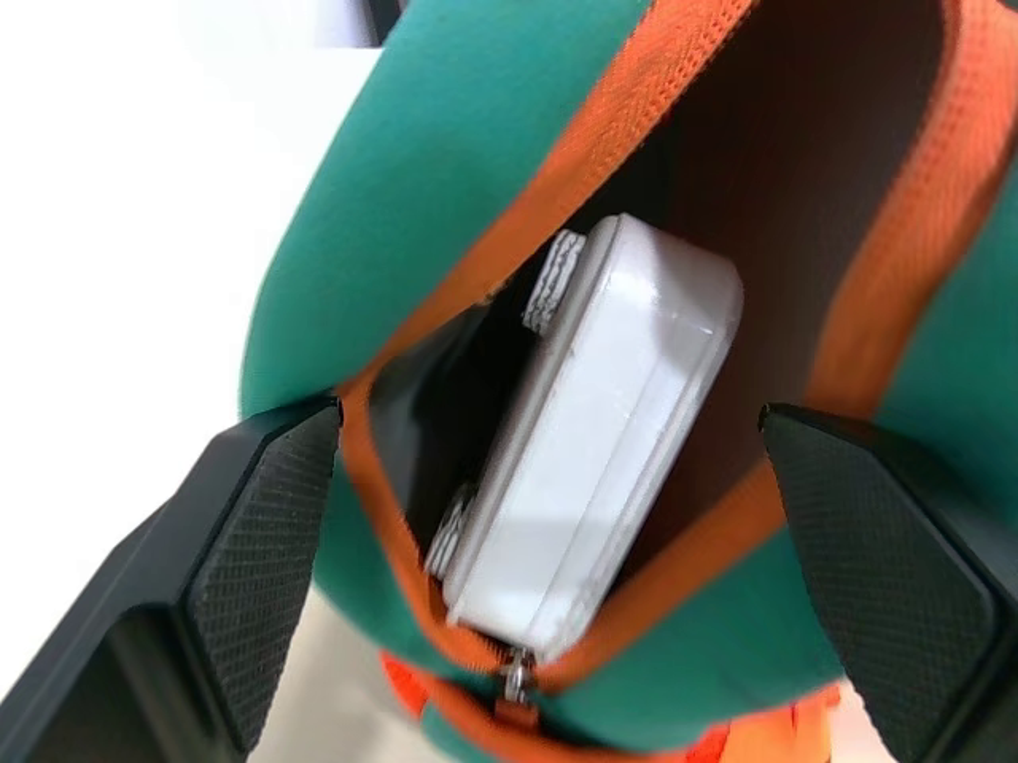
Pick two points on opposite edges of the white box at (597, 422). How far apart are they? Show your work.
Real size ≈ 7.8 cm
Edges: (498, 637), (681, 242)
Size in the image = √((681 − 498)² + (637 − 242)²) = 435 px
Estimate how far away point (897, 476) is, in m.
0.070
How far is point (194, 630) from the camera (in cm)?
5.7
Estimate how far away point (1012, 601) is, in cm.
5.6
